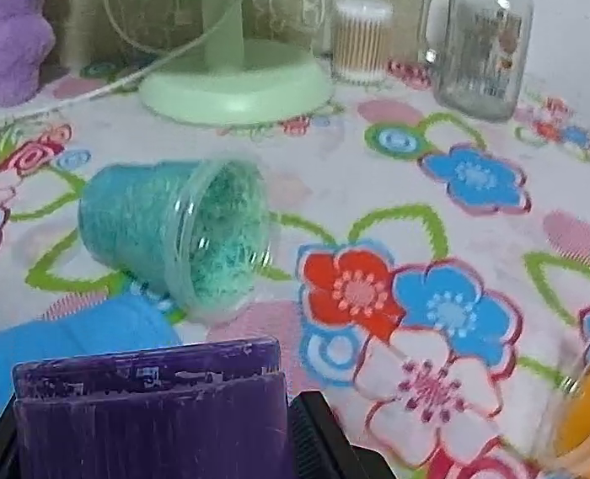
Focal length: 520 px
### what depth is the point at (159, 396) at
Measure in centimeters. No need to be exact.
7 cm.

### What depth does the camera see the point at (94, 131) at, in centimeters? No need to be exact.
39 cm.

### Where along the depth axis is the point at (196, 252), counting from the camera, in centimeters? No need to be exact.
25 cm.

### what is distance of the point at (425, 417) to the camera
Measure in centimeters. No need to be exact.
21 cm.

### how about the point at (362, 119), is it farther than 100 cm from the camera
No.

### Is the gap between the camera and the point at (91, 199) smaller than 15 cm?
No.

